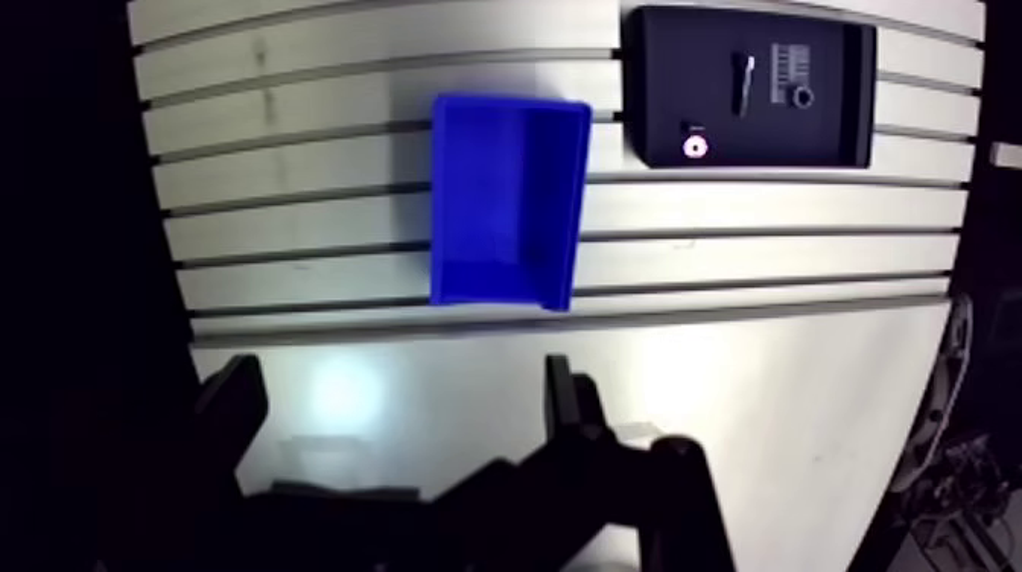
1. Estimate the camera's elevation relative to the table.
45.2 cm
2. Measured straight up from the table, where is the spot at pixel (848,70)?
1.5 cm
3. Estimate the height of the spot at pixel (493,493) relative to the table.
37.6 cm
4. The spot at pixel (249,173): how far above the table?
0.0 cm
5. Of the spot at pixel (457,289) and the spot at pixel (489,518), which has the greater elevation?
the spot at pixel (489,518)
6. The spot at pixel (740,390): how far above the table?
0.0 cm
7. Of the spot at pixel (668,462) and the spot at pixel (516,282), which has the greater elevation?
the spot at pixel (668,462)
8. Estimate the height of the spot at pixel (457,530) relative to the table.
38.7 cm
